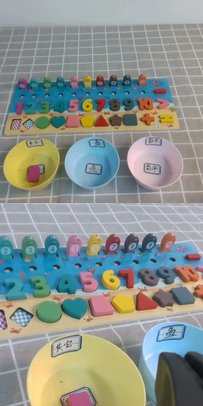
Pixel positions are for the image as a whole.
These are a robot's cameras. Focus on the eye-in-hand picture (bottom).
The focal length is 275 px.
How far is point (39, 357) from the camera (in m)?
0.284
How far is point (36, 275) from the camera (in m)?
0.424
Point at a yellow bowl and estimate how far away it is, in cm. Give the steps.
Position in the image: (39, 371)
Opposite edges: (26, 377), (141, 377)
Size in the image = 141 - 26 = 115 px
Actual size ~ 11.9 cm
Distance from the camera = focal length * actual size / size in the image = 275 * 11.9 / 115 = 28.5 cm
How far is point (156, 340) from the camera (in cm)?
36.0
